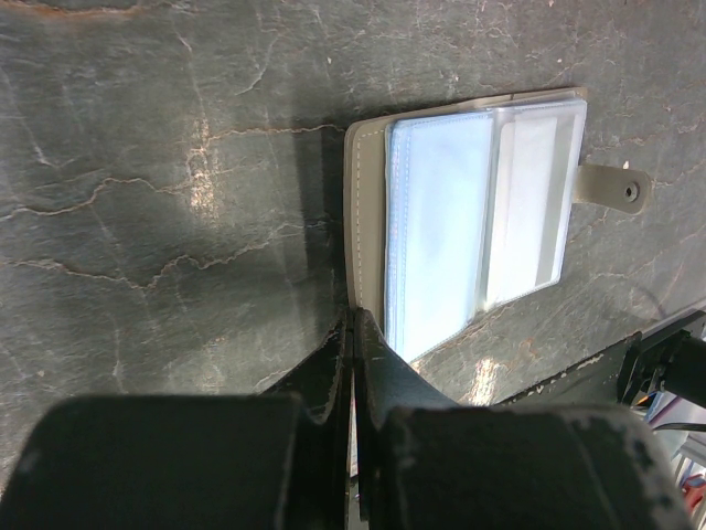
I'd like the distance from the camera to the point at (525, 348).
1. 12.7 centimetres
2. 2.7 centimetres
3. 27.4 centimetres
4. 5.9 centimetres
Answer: 3
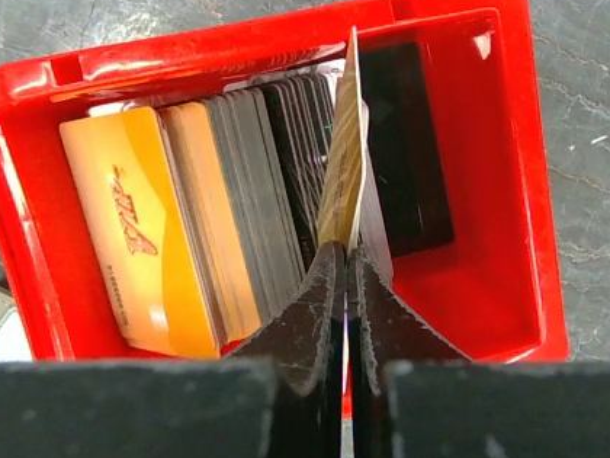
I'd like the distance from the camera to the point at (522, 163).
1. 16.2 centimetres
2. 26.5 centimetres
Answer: 1
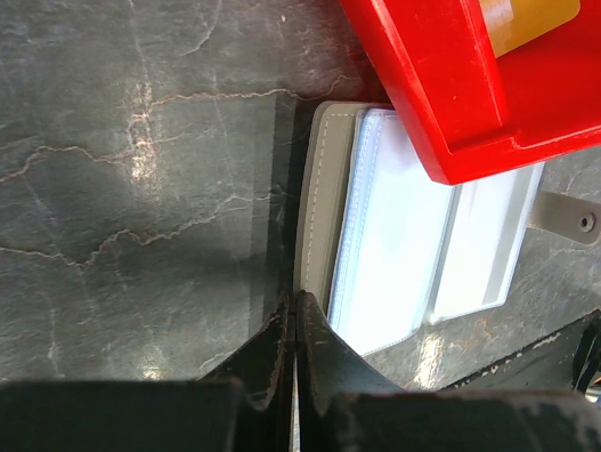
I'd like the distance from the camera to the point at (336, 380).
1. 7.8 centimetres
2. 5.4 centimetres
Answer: 1
